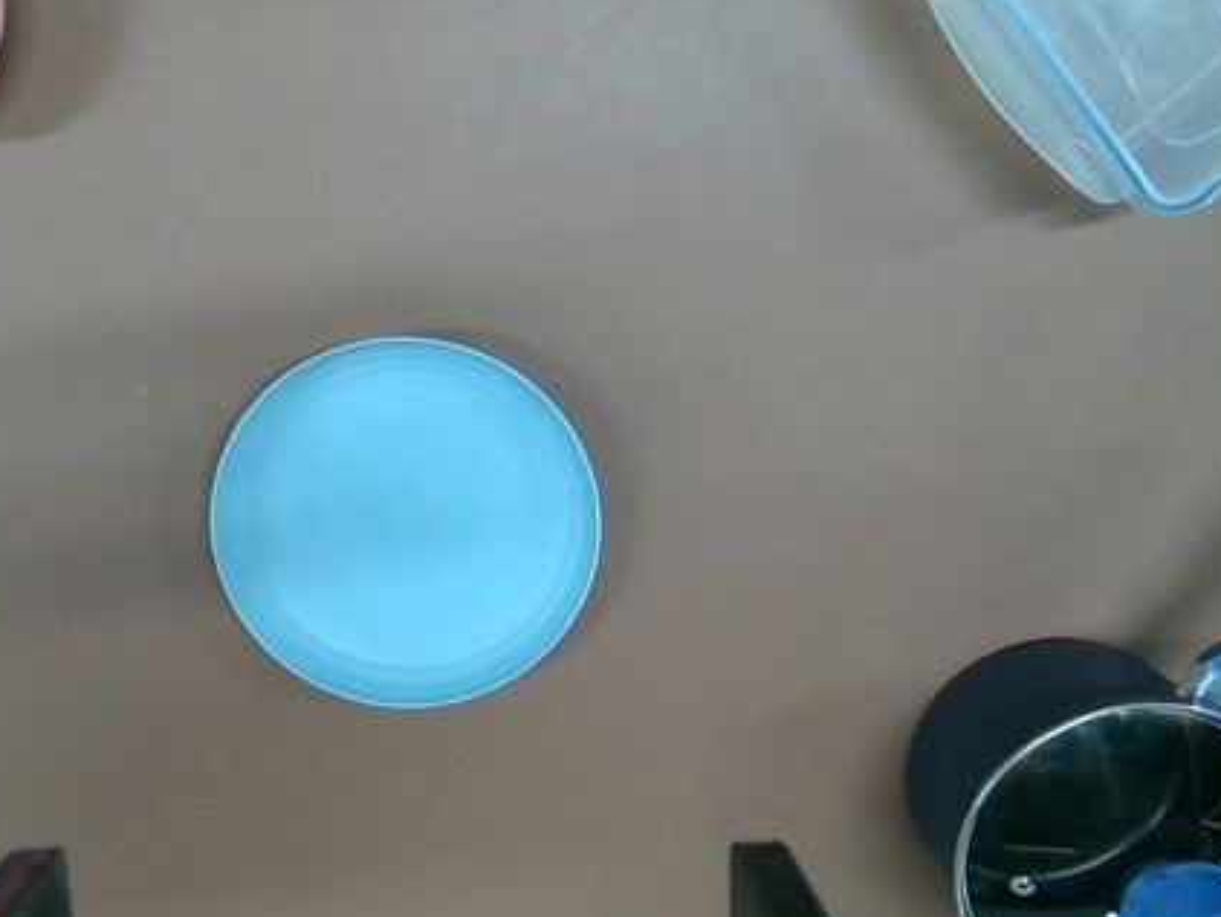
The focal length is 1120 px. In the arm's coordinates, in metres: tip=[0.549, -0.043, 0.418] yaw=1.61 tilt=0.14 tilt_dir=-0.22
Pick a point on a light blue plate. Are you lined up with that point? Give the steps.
Light blue plate: pixel (406, 519)
Going straight down, the gripper lands at: (477, 366)
Offset right in the picture ≈ -0.038 m
Offset up in the picture ≈ -0.082 m
Picture right, in the arm's axes = (cos(yaw), sin(yaw)) = (cos(1.61), sin(1.61)) = (-0.039, 0.999)
Picture up, in the arm's axes = (-sin(yaw), cos(yaw)) = (-0.999, -0.039)
Move = offset right × picture right + offset up × picture up = -0.038 × (-0.039, 0.999) + (-0.082) × (-0.999, -0.039) = (0.083, -0.035) m
Target = tip + move = (0.549, -0.043) + (0.083, -0.035) = (0.632, -0.078) m
Length of the move = √(0.083² + (-0.035)²) = 0.090 m
Lined up (within 0.02 m)? 0.090 ≥ 0.02, so no
